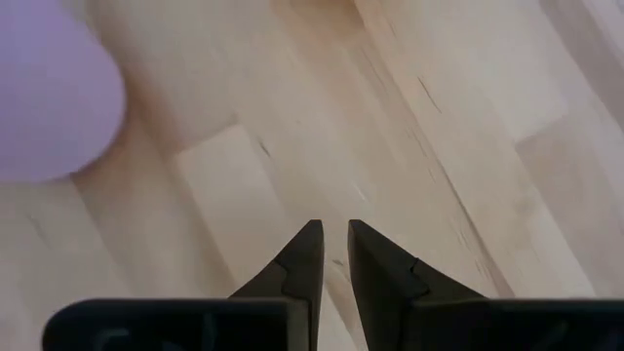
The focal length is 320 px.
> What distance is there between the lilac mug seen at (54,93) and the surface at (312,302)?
about 180 millimetres
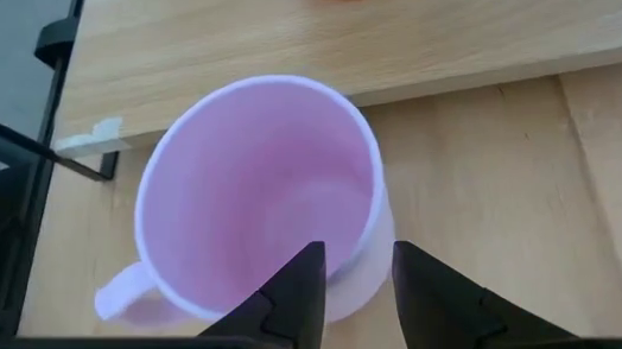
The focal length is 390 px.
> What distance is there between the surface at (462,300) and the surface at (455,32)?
about 153 millimetres
